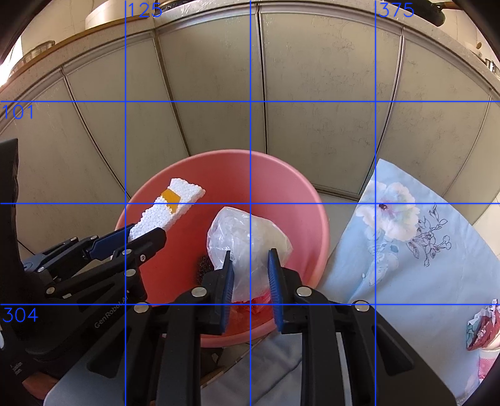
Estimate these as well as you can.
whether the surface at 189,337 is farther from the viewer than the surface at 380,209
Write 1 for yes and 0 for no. 0
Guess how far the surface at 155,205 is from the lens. Looks like 16.4 centimeters.
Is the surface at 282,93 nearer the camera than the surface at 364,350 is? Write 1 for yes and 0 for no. 0
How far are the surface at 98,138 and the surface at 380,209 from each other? About 64.9 centimeters, straight-line.
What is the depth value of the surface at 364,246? I'd say 14.8 centimeters.
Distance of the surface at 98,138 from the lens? Roughly 40.1 centimeters from the viewpoint.
